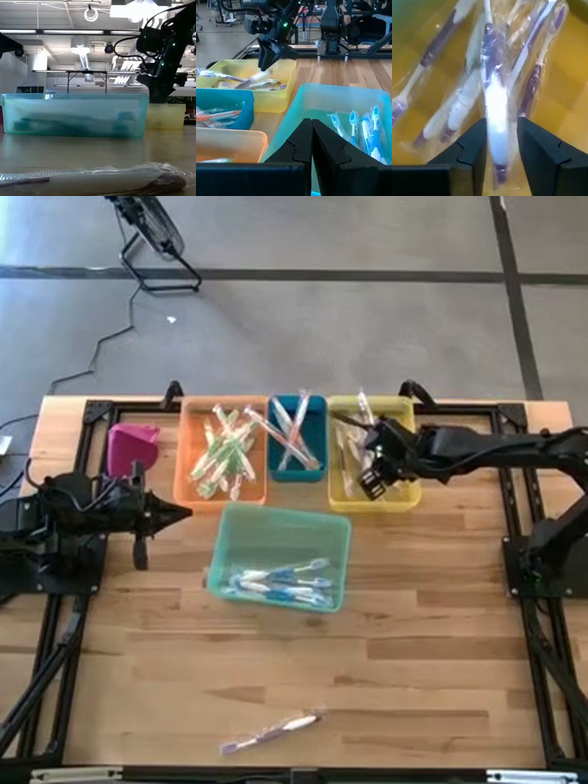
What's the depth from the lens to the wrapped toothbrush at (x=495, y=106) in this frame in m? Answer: The depth is 0.12 meters.
